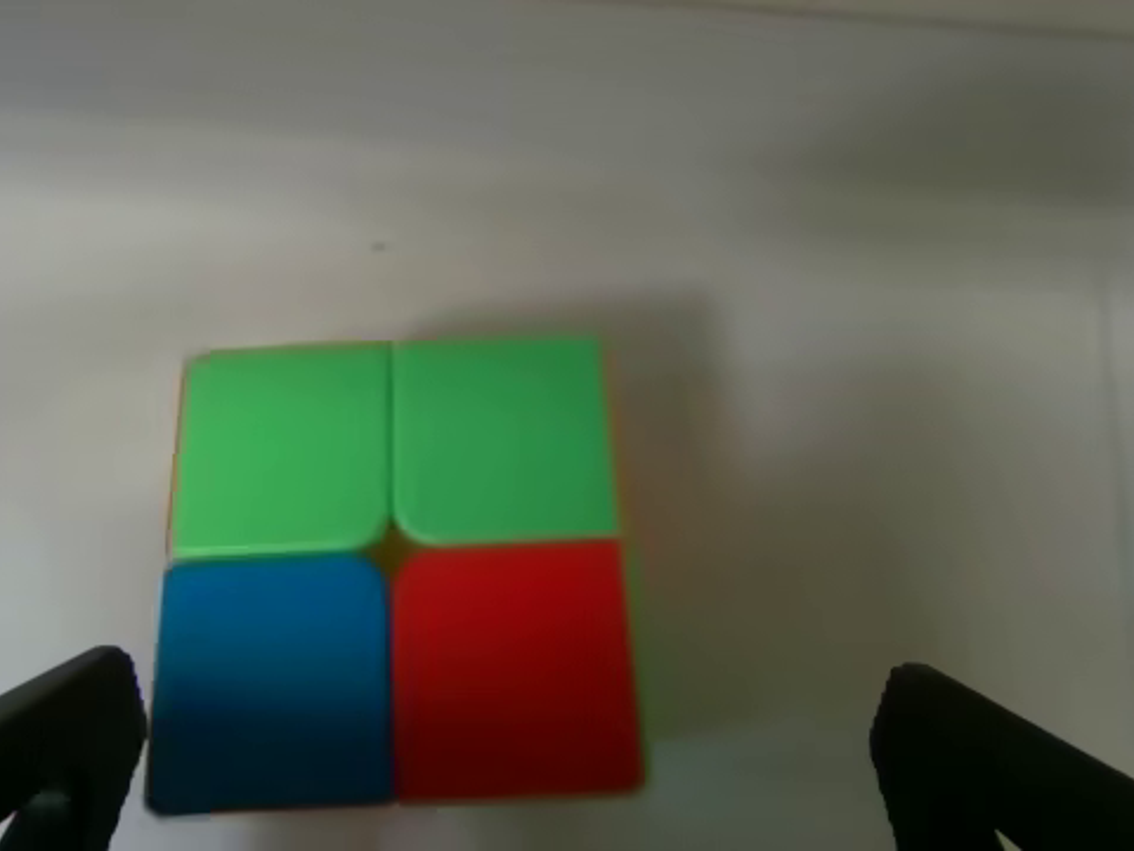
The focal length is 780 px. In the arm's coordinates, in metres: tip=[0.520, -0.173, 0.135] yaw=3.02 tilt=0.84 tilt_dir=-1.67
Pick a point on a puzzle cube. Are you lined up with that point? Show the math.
Puzzle cube: pixel (398, 580)
Where the gripper would land if it went straight down: (511, 672)
Offset right in the picture: about -0.017 m
Offset up in the picture: about 0.012 m
Picture right, in the arm's axes = (cos(yaw), sin(yaw)) = (cos(3.02), sin(3.02)) = (-0.993, 0.121)
Picture up, in the arm's axes = (-sin(yaw), cos(yaw)) = (-0.121, -0.993)
Move = offset right * picture right + offset up * picture up = -0.017 * (-0.993, 0.121) + 0.012 * (-0.121, -0.993) = (0.015, -0.014) m
Goal = tip + move = (0.520, -0.173) + (0.015, -0.014) = (0.535, -0.187) m
Length of the move = sqrt(0.015^2 + (-0.014)^2) = 0.021 m
Lined up (within 0.02 m)? 0.021 >= 0.02, so no
